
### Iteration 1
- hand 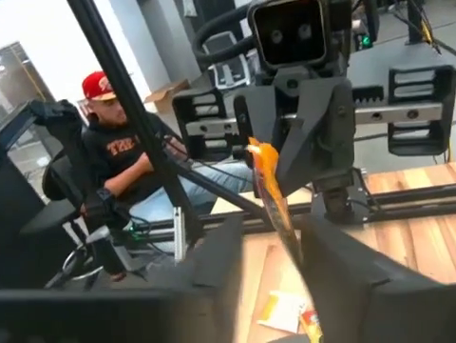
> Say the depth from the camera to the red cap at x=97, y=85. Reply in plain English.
1.616 metres.
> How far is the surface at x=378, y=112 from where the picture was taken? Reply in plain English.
About 0.186 metres.
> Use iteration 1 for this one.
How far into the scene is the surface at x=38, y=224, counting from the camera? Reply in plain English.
Close to 1.915 metres.
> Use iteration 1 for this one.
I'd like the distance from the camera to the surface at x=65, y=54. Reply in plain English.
Approximately 4.129 metres.

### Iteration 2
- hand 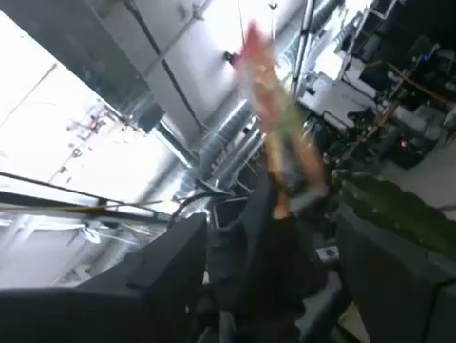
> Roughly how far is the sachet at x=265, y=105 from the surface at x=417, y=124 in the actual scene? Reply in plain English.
Looks like 5.298 metres.

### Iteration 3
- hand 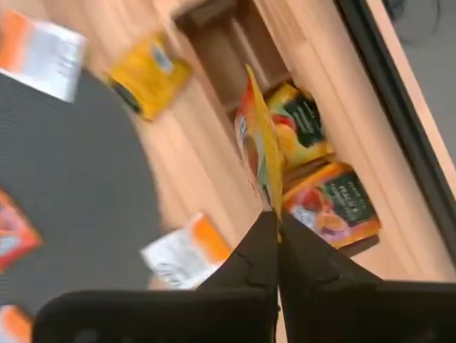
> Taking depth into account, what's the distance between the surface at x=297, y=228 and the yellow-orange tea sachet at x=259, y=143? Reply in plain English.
Close to 0.041 metres.
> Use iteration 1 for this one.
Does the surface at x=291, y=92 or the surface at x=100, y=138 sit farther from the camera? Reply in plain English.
I think the surface at x=100, y=138.
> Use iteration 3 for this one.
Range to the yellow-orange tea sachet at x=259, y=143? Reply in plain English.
0.119 metres from the camera.

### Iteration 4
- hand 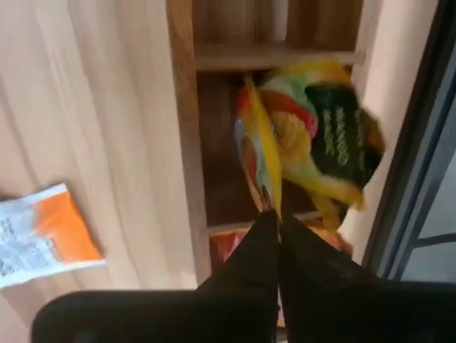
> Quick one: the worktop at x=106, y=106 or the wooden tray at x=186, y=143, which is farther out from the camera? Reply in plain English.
Looks like the worktop.
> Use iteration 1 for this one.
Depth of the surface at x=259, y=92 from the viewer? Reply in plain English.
Looks like 0.195 metres.
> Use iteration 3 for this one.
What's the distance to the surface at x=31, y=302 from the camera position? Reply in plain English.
It's about 0.347 metres away.
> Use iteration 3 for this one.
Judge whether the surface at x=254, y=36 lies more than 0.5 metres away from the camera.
no
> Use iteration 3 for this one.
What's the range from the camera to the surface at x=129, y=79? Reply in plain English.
Its depth is about 0.308 metres.
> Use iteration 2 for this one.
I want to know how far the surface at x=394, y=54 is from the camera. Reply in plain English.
About 4.839 metres.
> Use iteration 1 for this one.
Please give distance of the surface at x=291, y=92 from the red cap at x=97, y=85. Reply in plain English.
Close to 1.627 metres.
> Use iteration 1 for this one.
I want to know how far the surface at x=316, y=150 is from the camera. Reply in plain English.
0.182 metres, roughly.
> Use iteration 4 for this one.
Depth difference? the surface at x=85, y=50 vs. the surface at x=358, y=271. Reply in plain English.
0.080 metres farther.
